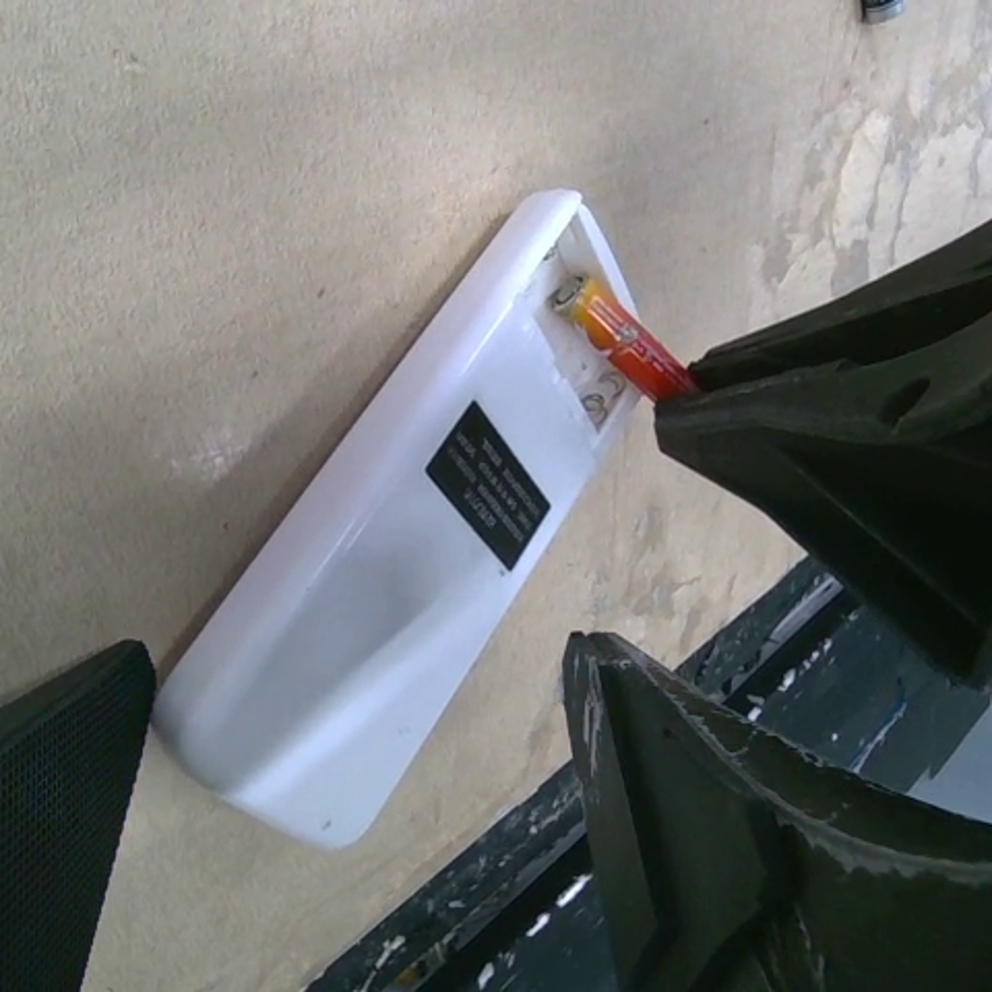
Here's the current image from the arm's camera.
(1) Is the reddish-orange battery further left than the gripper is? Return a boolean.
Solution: False
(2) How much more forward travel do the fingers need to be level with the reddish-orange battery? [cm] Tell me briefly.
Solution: 7 cm ahead.
